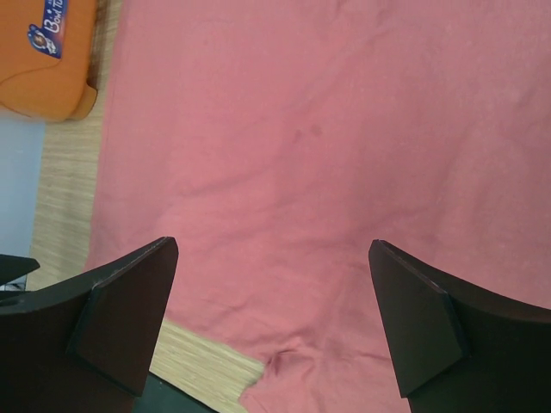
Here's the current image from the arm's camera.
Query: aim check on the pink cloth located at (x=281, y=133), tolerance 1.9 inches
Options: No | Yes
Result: No
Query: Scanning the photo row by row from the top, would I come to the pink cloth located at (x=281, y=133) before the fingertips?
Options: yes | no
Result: yes
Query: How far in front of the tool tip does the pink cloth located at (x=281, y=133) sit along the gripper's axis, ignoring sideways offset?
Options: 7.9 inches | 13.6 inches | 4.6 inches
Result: 7.9 inches
